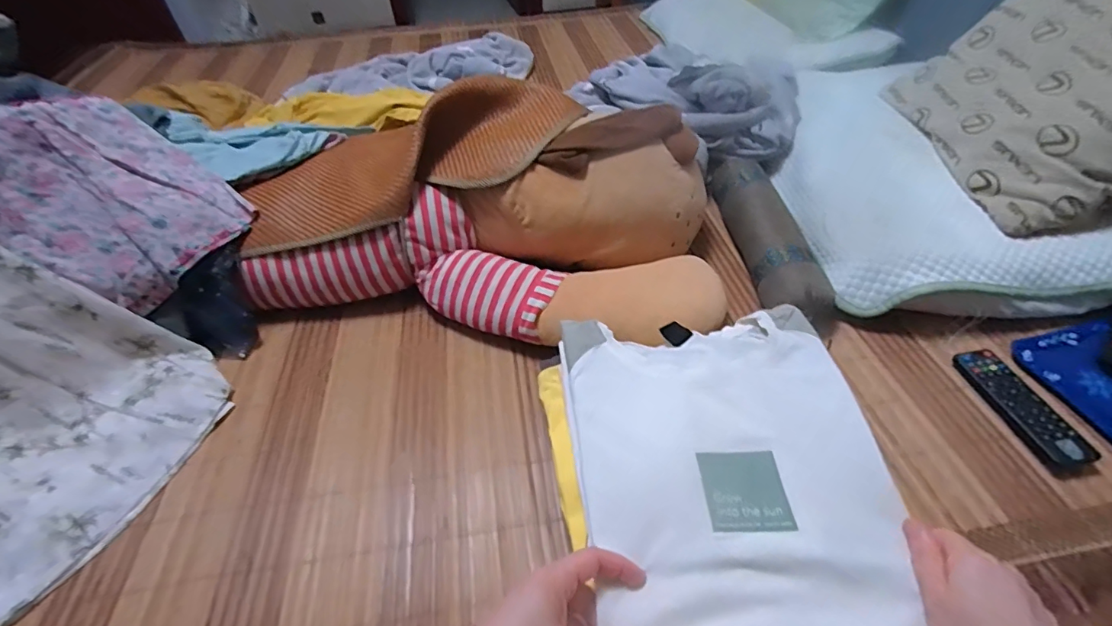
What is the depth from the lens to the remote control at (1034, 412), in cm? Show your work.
Edges: (961, 352), (1081, 471)
Real size across the view ≈ 18.5 cm
Size in the image = √((1081 − 961)² + (471 − 352)²) = 169 px
Focal length ≈ 500 px
Distance from the camera = focal length × real size ÷ size in the image = 500 × 18.5 ÷ 169 = 54.7 cm
